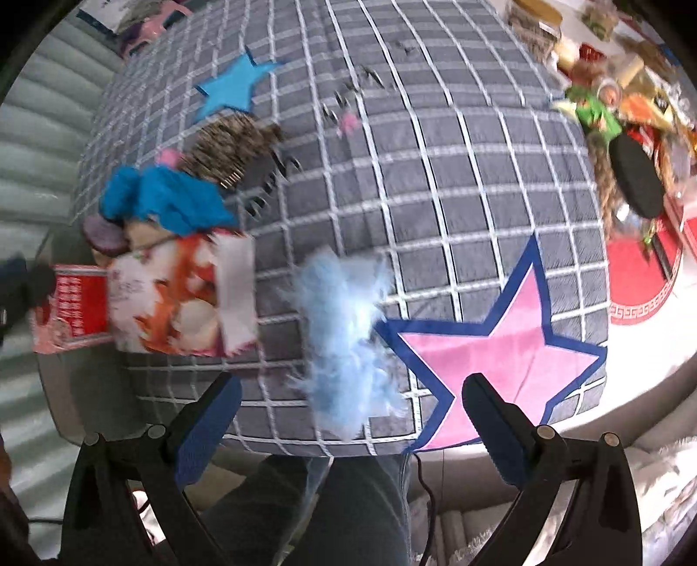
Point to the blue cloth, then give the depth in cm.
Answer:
[166,200], 13.3 cm

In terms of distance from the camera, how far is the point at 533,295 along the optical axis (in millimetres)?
186

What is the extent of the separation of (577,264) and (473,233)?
0.109 metres

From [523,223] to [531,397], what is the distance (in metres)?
0.151

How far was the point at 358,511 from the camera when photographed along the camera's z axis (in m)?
0.264

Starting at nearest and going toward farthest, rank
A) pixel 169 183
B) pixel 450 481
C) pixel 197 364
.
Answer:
pixel 169 183 → pixel 197 364 → pixel 450 481

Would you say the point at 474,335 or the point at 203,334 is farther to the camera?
the point at 474,335

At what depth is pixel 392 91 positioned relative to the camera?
0.194 meters

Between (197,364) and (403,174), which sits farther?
(197,364)

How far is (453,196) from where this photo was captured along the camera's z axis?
195 mm

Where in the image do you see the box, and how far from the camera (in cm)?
(174, 301), 16.6 cm

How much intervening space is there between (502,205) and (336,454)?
26.1cm

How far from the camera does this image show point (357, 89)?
0.650 ft

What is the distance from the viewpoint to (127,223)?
175 millimetres

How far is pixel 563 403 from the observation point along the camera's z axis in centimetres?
17.9

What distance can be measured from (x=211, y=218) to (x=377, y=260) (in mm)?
130

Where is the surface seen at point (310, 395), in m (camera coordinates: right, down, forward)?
(-0.028, 0.069, 0.177)

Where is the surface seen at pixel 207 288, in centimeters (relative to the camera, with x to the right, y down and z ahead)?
(-9.6, -0.6, 16.1)

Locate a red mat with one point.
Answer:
(641, 283)

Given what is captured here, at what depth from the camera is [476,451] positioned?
2.239ft
